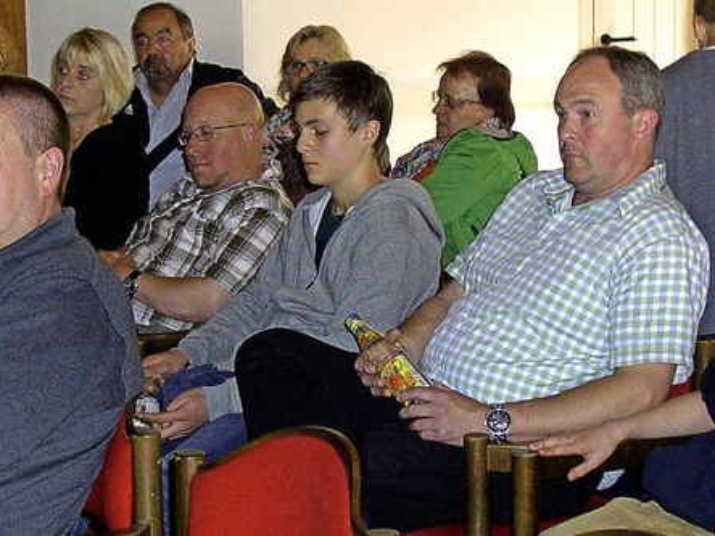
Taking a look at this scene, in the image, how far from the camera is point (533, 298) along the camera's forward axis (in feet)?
8.48

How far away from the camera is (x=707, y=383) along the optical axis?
7.60 feet

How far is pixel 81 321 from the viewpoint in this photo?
2.06 meters

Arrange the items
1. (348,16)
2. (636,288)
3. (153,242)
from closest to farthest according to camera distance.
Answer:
(636,288) < (153,242) < (348,16)

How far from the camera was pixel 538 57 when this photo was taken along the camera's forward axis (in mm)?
8326

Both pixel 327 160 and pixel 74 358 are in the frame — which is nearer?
pixel 74 358

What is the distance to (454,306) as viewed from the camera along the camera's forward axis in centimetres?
279

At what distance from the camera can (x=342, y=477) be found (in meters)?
1.84

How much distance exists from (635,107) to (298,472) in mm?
1093

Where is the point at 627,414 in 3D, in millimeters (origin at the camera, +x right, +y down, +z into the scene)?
(456, 248, 2395)

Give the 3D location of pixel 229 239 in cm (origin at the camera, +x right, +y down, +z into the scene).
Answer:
(-31, -7, 345)

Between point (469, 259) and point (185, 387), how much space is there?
65 centimetres

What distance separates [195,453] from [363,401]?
0.58 m

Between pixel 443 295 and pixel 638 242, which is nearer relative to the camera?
pixel 638 242

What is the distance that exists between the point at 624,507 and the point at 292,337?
0.69m

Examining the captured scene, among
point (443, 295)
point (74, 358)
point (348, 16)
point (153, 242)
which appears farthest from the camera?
point (348, 16)

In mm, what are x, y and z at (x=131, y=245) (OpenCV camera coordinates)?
(-597, -60, 3773)

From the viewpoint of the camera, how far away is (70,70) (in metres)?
4.49

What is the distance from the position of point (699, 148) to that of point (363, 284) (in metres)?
0.81

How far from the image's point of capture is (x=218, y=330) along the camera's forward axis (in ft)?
10.7

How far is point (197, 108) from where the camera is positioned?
3565 mm

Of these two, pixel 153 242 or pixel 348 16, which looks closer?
pixel 153 242

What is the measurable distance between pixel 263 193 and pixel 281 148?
890mm
